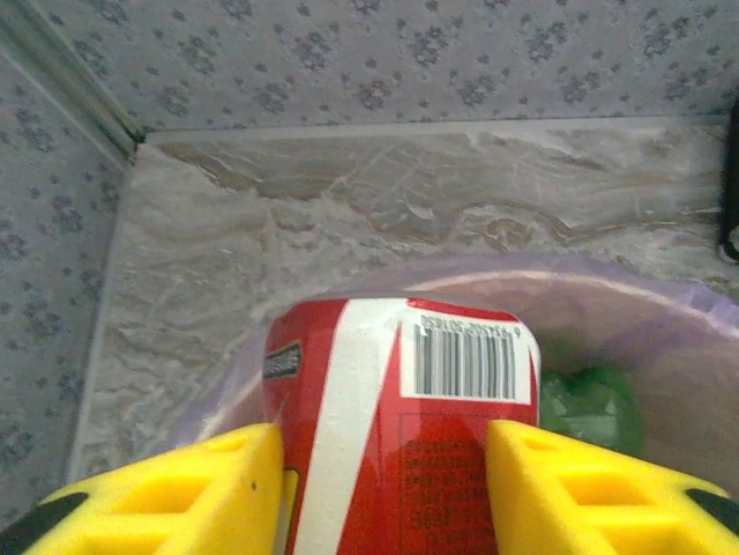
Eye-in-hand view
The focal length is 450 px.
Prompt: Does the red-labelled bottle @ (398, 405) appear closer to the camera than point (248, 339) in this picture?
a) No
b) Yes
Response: b

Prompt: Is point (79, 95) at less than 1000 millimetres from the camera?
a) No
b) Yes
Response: b

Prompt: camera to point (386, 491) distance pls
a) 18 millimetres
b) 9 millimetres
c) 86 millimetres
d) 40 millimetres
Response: c

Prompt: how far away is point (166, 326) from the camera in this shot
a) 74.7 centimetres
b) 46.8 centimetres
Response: b

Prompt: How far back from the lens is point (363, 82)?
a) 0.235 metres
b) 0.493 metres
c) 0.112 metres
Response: b

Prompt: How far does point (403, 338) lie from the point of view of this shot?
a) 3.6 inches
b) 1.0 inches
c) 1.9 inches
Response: a

